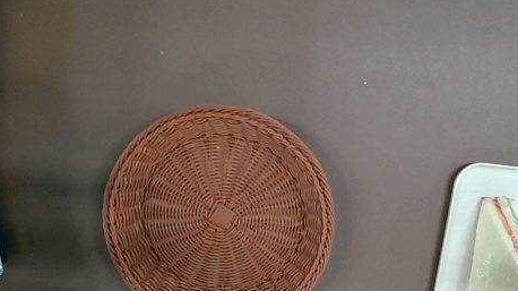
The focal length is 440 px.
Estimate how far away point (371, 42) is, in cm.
56.4
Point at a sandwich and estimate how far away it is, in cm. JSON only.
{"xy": [506, 273], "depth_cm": 59.6}
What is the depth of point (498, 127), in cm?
58.7
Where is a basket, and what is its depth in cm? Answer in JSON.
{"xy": [219, 205], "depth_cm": 59.1}
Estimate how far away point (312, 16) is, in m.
0.557
